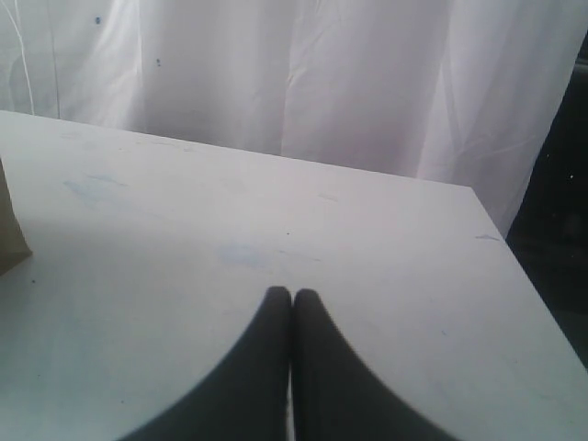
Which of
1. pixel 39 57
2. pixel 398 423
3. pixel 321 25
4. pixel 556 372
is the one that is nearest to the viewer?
pixel 398 423

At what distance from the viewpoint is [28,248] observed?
428 millimetres

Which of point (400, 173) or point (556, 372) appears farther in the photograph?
point (400, 173)

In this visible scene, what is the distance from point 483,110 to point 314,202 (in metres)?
0.35

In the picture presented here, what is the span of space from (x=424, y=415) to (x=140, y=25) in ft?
2.27

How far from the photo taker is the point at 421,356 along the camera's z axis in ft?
1.24

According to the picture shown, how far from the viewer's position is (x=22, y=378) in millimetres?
308

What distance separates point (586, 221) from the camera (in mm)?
1950

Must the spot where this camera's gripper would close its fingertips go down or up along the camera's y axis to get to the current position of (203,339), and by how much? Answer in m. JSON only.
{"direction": "down", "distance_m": 0.078}

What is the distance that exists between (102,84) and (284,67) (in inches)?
12.90

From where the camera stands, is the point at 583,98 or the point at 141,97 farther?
the point at 583,98

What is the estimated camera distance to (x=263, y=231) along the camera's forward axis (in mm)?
518

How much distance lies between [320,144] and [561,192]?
150.0 centimetres

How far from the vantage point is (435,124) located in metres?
0.77

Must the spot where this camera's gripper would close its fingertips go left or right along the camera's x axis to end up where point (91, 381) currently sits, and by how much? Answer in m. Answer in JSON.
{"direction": "left", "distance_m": 0.138}

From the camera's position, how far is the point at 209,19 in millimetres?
724

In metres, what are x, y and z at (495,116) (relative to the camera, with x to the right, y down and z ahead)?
(0.331, -0.139, 0.745)

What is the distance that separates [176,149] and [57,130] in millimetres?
181

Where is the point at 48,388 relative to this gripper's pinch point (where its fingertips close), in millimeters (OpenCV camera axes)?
(-163, 93, 185)

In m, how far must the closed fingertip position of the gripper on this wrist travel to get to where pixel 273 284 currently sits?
0.32

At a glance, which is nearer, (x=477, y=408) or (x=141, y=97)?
(x=477, y=408)

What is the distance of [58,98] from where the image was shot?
2.760 ft

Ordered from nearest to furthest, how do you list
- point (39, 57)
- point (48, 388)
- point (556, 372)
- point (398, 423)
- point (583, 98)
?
point (398, 423) < point (48, 388) < point (556, 372) < point (39, 57) < point (583, 98)

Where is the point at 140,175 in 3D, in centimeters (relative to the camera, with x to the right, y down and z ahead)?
(-20.2, -3.5, 60.1)

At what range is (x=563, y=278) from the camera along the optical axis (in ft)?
6.25

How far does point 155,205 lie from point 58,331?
0.692 feet

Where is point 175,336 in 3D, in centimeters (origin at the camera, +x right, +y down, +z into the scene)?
(-9.3, 10.7, 36.1)
